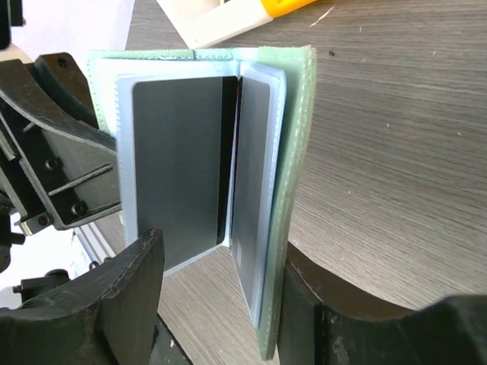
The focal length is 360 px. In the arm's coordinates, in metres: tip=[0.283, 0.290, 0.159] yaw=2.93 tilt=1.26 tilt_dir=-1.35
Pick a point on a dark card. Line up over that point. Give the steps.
Dark card: pixel (179, 164)
Going straight down, the gripper lands at: (387, 246)
Error right in the image ~ 0.000 m
Error up in the image ~ 0.029 m
Image right, in the arm's axes = (cos(yaw), sin(yaw)) = (cos(2.93), sin(2.93)) = (-0.978, 0.210)
Image up, in the arm's axes = (-sin(yaw), cos(yaw)) = (-0.210, -0.978)
Move = error right * image right + error up * image up = 0.000 * (-0.978, 0.210) + 0.029 * (-0.210, -0.978) = (-0.006, -0.028) m
Goal = tip + move = (0.283, 0.290) + (-0.006, -0.028) = (0.277, 0.262) m
Length of the move = sqrt((-0.006)**2 + (-0.028)**2) = 0.029 m
Lined up to begin with (within 0.02 m)? 0.029 >= 0.02, so no
